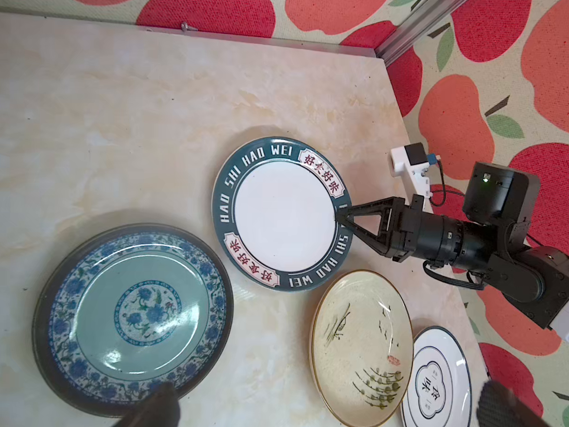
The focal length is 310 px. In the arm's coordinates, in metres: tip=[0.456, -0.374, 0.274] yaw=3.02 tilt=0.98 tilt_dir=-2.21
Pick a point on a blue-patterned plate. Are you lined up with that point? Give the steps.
Blue-patterned plate: pixel (134, 306)
Where the gripper would land if lowered straight down: (163, 357)
Error right in the picture ~ -0.030 m
Error up in the picture ~ 0.042 m
Picture right, in the arm's axes = (cos(yaw), sin(yaw)) = (cos(3.02), sin(3.02)) = (-0.993, 0.121)
Picture up, in the arm's axes = (-sin(yaw), cos(yaw)) = (-0.121, -0.993)
Move = error right * picture right + error up * picture up = -0.030 * (-0.993, 0.121) + 0.042 * (-0.121, -0.993) = (0.025, -0.045) m
New position = tip + move = (0.456, -0.374) + (0.025, -0.045) = (0.481, -0.419) m
Length of the move = sqrt(0.025**2 + (-0.045)**2) = 0.051 m
Lined up (within 0.02 m)? 0.051 >= 0.02, so no
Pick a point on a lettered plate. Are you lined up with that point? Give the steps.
Lettered plate: pixel (279, 190)
Where the gripper would land if lowered straight down: (163, 357)
Error right in the picture ~ 0.106 m
Error up in the picture ~ 0.182 m
Picture right, in the arm's axes = (cos(yaw), sin(yaw)) = (cos(3.02), sin(3.02)) = (-0.993, 0.121)
Picture up, in the arm's axes = (-sin(yaw), cos(yaw)) = (-0.121, -0.993)
Move = error right * picture right + error up * picture up = 0.106 * (-0.993, 0.121) + 0.182 * (-0.121, -0.993) = (-0.127, -0.168) m
New position = tip + move = (0.456, -0.374) + (-0.127, -0.168) = (0.329, -0.542) m
Length of the move = sqrt((-0.127)**2 + (-0.168)**2) = 0.211 m
Lined up (within 0.02 m)? 0.211 >= 0.02, so no
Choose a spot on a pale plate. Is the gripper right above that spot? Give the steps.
Pale plate: pixel (359, 334)
Where the gripper would land if lowered straight down: (163, 357)
Error right in the picture ~ 0.240 m
Error up in the picture ~ 0.017 m
Picture right, in the arm's axes = (cos(yaw), sin(yaw)) = (cos(3.02), sin(3.02)) = (-0.993, 0.121)
Picture up, in the arm's axes = (-sin(yaw), cos(yaw)) = (-0.121, -0.993)
Move = error right * picture right + error up * picture up = 0.240 * (-0.993, 0.121) + 0.017 * (-0.121, -0.993) = (-0.240, 0.012) m
New position = tip + move = (0.456, -0.374) + (-0.240, 0.012) = (0.216, -0.362) m
Length of the move = sqrt((-0.240)**2 + 0.012**2) = 0.240 m
Lined up (within 0.02 m)? 0.240 >= 0.02, so no
